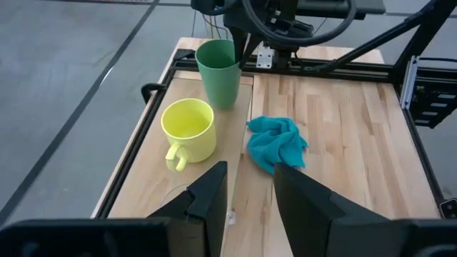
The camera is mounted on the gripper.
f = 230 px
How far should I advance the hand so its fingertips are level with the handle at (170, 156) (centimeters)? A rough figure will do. 22 cm.
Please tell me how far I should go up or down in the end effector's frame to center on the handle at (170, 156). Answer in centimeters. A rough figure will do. Down 10 cm.
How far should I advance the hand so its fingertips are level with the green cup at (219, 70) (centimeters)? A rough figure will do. 32 cm.
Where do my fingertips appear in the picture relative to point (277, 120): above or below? Below.
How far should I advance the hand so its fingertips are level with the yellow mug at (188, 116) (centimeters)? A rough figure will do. 30 cm.
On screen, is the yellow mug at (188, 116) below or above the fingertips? Above.
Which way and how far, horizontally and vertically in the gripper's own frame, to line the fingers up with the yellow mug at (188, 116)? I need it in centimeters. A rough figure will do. Left 9 cm; down 6 cm.
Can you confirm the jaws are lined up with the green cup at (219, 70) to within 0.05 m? Yes.
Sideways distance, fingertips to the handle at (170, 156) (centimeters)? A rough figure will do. Left 10 cm.
